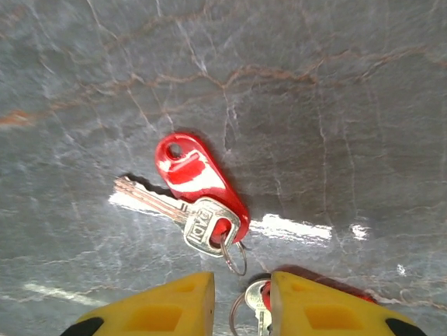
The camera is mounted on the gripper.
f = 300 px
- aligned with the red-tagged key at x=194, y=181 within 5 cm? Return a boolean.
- True
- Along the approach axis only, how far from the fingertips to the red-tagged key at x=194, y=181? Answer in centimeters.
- 3.4 cm.
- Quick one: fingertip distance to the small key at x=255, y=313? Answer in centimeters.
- 4.8 cm.
